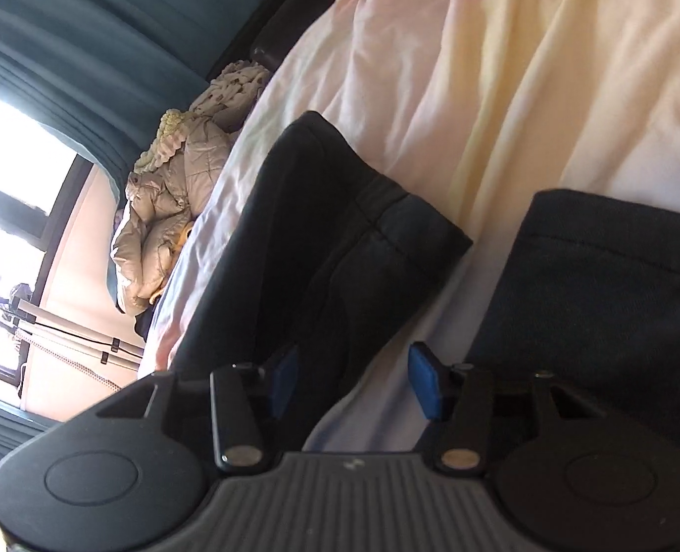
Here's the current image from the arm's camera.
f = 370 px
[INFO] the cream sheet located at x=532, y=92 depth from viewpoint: 6.7 inches
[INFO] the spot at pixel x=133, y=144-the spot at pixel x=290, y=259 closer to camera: The spot at pixel x=290, y=259
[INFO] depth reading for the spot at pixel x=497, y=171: 6.8 inches
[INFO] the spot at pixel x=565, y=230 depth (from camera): 5.1 inches
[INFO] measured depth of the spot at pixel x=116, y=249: 35.5 inches
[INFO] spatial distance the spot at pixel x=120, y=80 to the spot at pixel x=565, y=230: 59.8 inches
